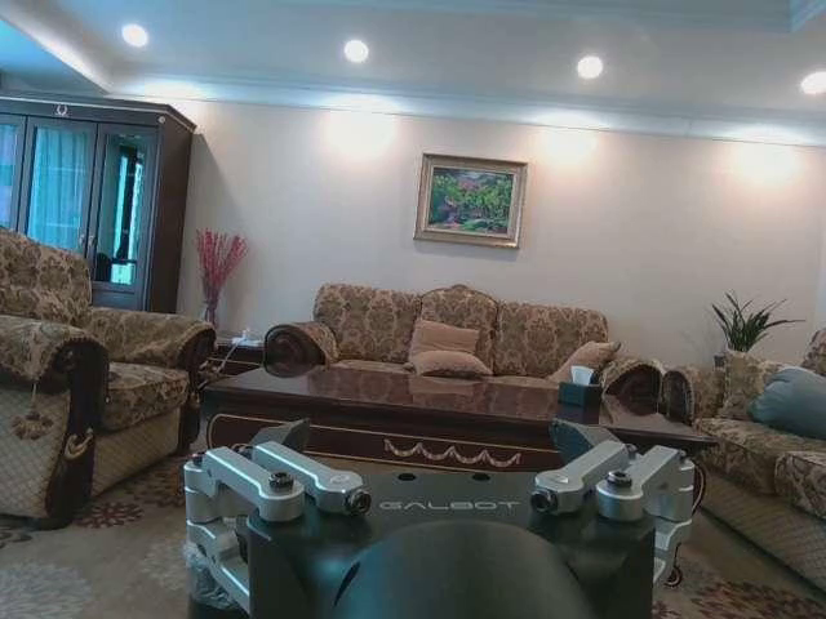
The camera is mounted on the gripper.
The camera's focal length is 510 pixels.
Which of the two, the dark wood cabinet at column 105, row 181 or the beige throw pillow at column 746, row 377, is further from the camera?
The more distant is the dark wood cabinet.
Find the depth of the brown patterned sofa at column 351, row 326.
Roughly 353.8 centimeters.
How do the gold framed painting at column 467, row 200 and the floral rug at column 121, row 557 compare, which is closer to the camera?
That's the floral rug.
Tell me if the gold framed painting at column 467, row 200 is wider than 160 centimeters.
No
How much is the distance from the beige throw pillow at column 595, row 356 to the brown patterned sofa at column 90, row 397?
roughly 258.1 centimeters
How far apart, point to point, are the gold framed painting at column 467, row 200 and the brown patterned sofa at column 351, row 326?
Around 130.3 centimeters, point to point.
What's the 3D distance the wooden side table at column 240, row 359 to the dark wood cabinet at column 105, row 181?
That's roughly 175.9 centimeters.
